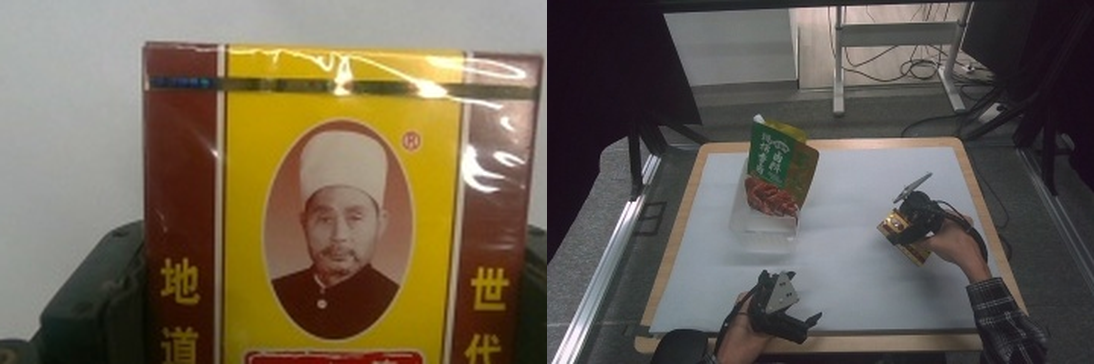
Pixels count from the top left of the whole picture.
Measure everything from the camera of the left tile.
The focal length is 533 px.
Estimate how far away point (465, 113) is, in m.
0.075
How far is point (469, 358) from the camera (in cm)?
8.1
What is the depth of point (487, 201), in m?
0.077
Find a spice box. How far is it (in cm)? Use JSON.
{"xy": [342, 299], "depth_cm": 7.9}
